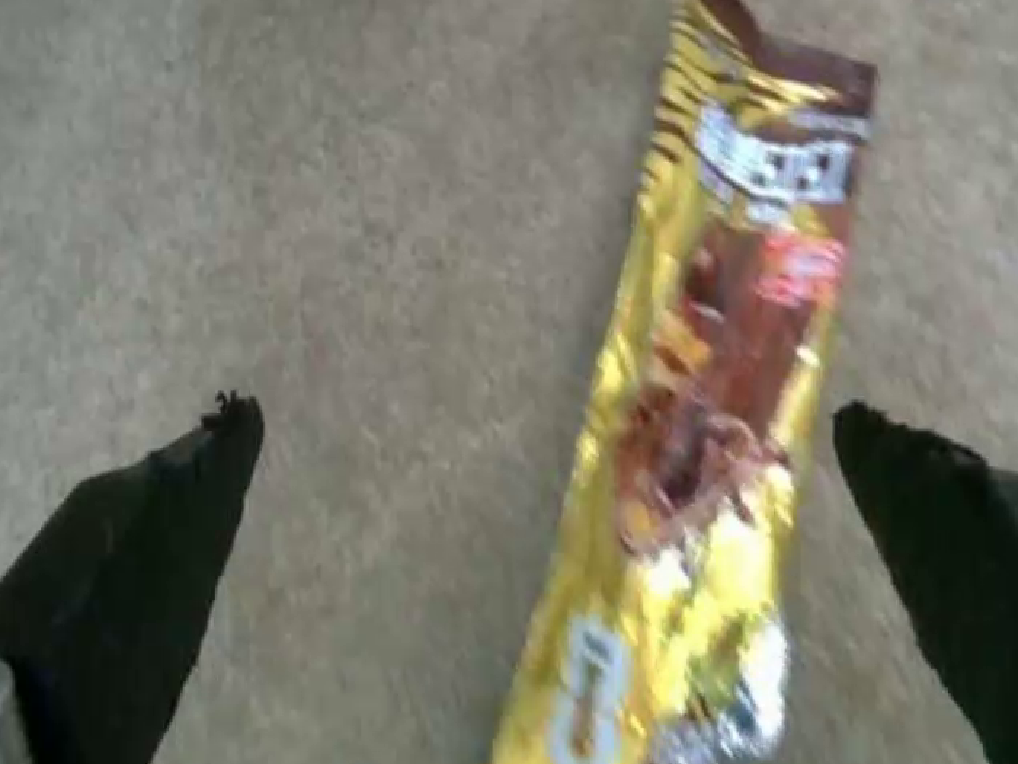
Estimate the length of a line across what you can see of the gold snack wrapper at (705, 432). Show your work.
Actual size ~ 6.5 cm
Edge pixels: (588, 404), (809, 458)
Size in the image = sqrt((809 - 588)**2 + (458 - 404)**2) = 228 px
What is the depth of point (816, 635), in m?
0.196
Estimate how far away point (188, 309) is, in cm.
21.6
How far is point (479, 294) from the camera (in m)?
0.219
